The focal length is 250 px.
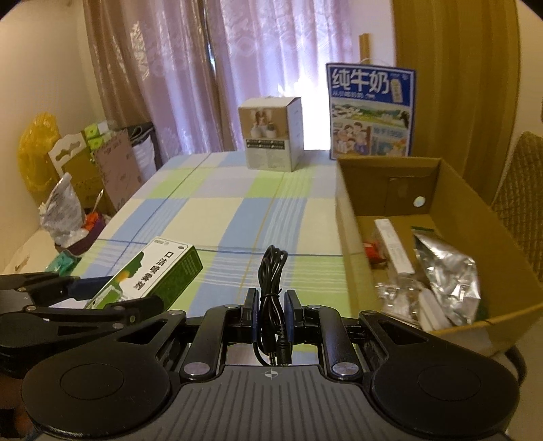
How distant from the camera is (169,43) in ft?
3.764

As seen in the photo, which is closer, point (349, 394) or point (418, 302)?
point (349, 394)

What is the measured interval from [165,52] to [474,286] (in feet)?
5.868

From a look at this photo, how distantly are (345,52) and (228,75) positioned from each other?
2.281ft

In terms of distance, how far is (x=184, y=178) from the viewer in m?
0.694

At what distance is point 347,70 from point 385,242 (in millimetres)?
423

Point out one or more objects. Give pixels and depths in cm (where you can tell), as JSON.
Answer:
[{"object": "cardboard box", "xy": [475, 210], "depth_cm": 28.6}, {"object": "white carton", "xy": [390, 244], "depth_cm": 35.4}, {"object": "bundled black cable", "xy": [271, 271]}]

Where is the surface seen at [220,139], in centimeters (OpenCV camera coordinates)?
(-32.0, -62.1, 155.5)

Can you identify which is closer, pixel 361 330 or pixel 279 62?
pixel 361 330

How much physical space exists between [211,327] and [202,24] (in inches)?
64.49

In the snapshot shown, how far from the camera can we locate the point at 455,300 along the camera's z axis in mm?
243

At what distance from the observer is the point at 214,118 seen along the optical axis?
1462 millimetres

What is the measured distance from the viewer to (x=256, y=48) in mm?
1198

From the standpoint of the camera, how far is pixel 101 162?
102.4 cm

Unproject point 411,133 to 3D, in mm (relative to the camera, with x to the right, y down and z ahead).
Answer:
(337, -242, 505)

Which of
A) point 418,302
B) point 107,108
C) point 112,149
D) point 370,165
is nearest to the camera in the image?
point 418,302

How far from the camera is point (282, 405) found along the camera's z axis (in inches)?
1.79

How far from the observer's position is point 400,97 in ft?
1.523
